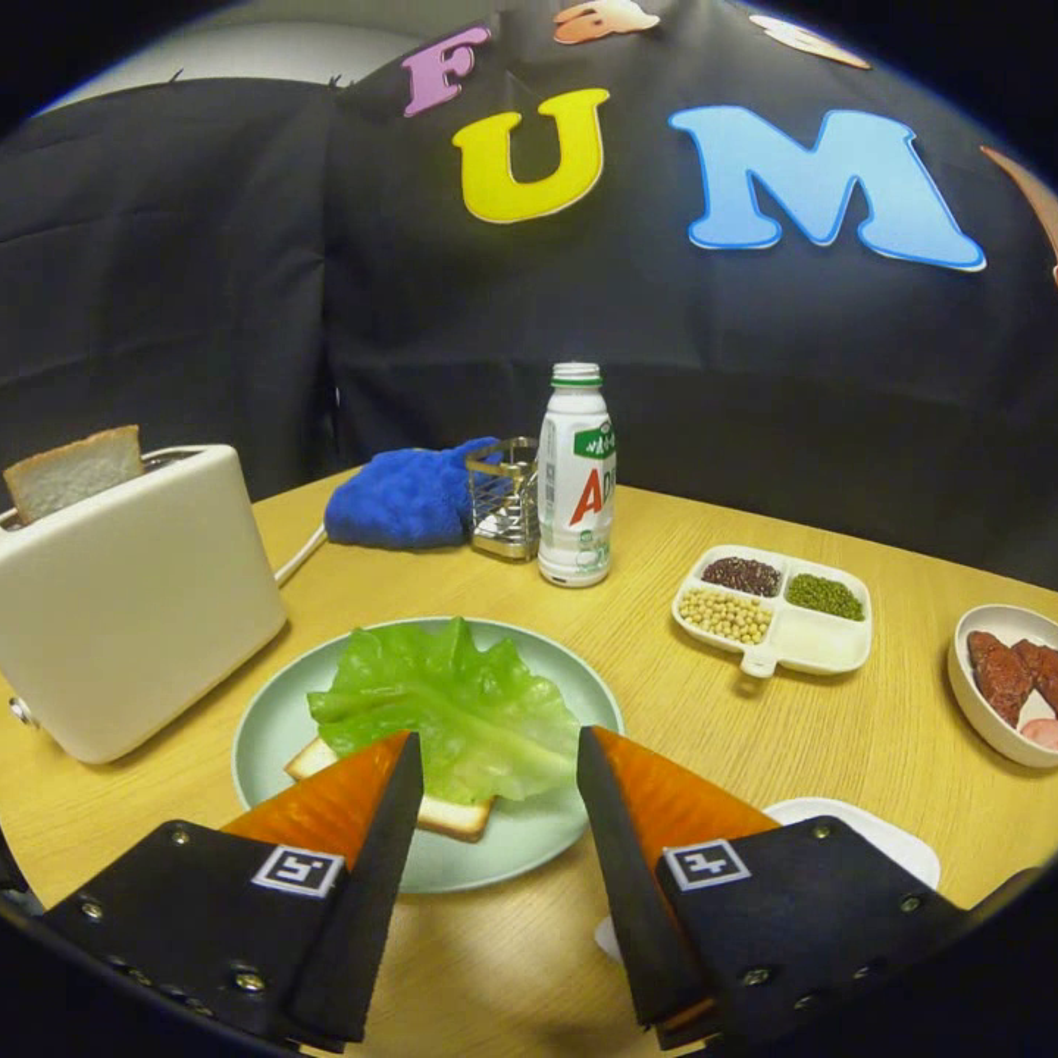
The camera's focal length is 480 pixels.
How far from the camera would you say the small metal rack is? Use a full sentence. The distance from the camera to the small metal rack comes out to 0.459 m.
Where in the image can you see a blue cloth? 409,498
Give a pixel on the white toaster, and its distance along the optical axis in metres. 122,610, 0.208 m
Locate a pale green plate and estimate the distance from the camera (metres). 563,830, 0.178 m
